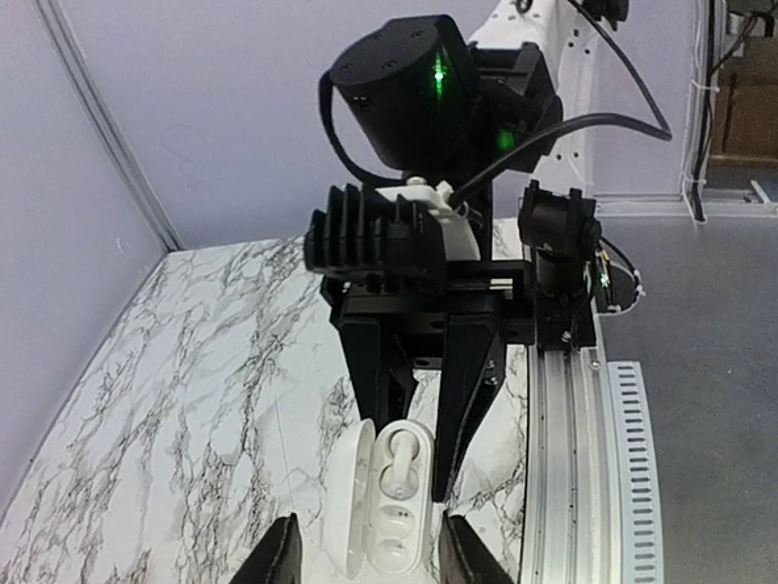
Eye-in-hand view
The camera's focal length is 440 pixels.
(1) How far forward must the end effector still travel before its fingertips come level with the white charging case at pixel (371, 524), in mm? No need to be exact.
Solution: 51mm
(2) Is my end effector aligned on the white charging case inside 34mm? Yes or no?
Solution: no
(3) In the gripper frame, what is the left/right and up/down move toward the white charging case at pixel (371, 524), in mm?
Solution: right 1mm, down 62mm
